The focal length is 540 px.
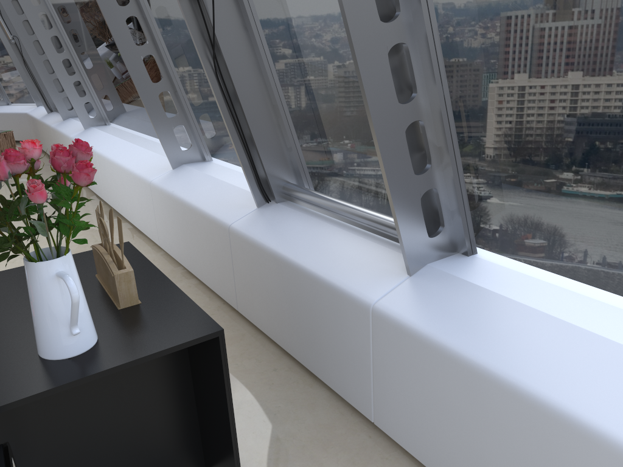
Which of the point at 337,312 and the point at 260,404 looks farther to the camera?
the point at 260,404

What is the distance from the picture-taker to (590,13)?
1439 millimetres

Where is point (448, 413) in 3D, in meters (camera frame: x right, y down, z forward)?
(0.49, 0.64, 1.93)

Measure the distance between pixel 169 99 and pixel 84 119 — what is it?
3.19 meters

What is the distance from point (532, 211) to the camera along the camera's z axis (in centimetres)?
195

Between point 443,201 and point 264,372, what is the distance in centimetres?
135

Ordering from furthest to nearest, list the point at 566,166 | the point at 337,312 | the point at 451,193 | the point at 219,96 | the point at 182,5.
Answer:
the point at 219,96 > the point at 182,5 > the point at 337,312 > the point at 451,193 > the point at 566,166

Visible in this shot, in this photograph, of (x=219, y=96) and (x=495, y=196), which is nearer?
(x=495, y=196)

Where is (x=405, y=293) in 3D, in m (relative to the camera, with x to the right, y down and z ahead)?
(0.38, 0.24, 2.18)

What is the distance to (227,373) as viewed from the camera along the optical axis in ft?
5.44

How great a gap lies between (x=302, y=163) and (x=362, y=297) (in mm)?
1248

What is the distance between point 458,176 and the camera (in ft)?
7.15

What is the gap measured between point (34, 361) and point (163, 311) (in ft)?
1.29

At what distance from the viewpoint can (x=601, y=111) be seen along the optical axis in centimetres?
155

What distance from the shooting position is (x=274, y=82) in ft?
9.94

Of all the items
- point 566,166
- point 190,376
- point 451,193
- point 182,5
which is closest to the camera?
point 566,166

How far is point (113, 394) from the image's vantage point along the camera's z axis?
182 cm

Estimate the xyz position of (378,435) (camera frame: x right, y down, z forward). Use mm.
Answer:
(294, 892, 2378)

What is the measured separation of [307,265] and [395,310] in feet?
2.02

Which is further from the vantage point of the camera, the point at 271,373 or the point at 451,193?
the point at 271,373

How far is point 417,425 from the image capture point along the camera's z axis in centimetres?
210

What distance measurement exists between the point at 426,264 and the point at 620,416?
98cm

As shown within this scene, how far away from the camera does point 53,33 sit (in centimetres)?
686
